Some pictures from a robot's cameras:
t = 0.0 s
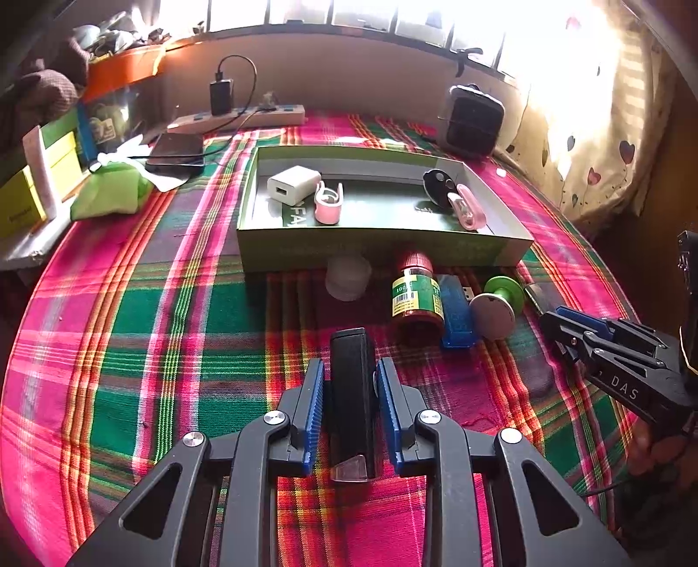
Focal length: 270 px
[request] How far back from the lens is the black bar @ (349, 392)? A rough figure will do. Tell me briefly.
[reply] 104 millimetres.
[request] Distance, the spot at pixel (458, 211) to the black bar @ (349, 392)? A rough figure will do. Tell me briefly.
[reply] The distance is about 216 millimetres.
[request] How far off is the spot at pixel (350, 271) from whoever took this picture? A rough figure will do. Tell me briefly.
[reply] Close to 160 millimetres.
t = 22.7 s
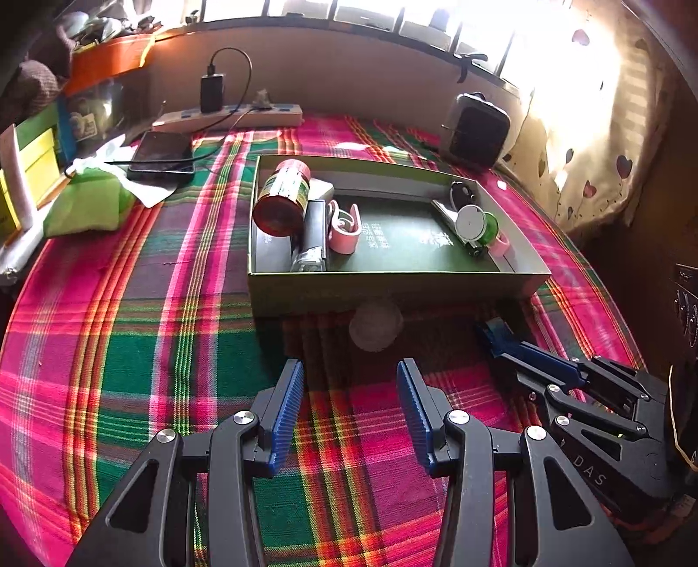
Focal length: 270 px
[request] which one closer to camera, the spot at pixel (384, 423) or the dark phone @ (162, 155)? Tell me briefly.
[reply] The spot at pixel (384, 423) is in front.
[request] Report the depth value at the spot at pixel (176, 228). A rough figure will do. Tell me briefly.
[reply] That's 179 millimetres.
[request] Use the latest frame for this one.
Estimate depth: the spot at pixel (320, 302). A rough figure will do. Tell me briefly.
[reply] Approximately 146 millimetres.
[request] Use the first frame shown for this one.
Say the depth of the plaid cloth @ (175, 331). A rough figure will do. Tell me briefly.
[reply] Approximately 136 millimetres.
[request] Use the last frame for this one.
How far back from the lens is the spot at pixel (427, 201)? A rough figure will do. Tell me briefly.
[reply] Estimated at 270 millimetres.
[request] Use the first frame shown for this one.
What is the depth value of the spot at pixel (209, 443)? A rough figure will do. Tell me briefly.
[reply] Around 64 millimetres.
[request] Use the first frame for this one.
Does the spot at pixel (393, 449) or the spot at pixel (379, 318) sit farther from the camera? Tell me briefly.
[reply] The spot at pixel (379, 318) is farther.
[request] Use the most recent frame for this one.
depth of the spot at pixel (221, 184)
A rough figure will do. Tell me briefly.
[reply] About 223 millimetres.
